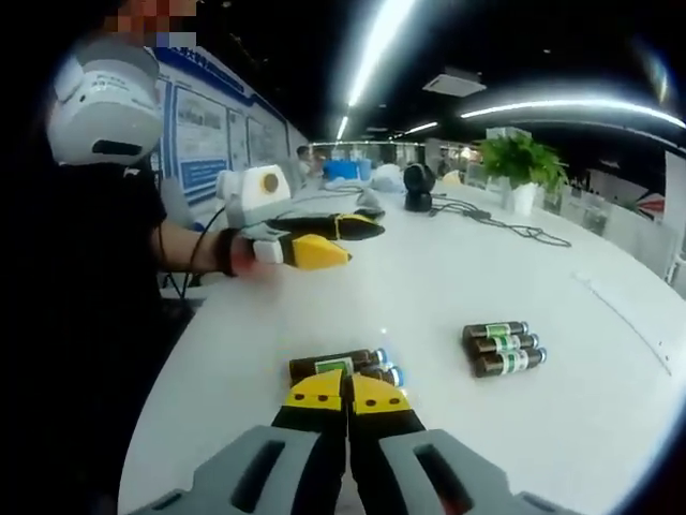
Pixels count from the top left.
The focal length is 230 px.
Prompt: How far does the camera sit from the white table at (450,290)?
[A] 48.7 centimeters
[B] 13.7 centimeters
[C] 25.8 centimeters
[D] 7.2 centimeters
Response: C

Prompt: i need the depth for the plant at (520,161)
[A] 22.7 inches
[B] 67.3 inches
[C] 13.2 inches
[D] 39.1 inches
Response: A

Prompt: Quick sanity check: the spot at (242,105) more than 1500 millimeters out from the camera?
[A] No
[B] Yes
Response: B

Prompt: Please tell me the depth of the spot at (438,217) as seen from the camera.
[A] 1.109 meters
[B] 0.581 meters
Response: B

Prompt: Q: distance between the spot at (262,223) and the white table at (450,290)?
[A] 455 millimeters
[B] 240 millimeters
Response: B

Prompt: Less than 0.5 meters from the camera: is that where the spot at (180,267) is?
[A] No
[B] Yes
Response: B

